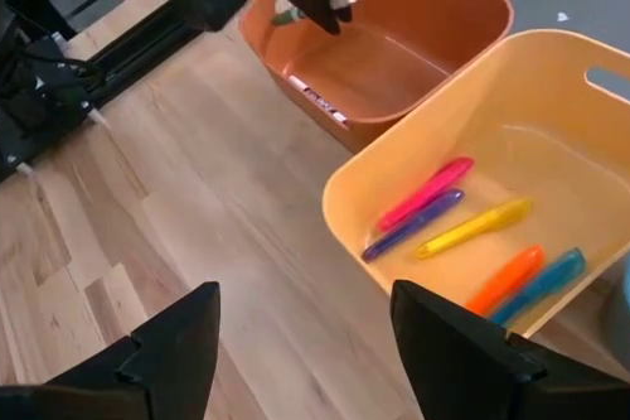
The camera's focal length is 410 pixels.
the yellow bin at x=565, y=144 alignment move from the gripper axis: right: 8.2 in and up: 0.3 in
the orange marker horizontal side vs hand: right
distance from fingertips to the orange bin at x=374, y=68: 13.7 in
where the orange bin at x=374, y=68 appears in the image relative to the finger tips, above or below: above
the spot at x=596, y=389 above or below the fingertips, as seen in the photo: below
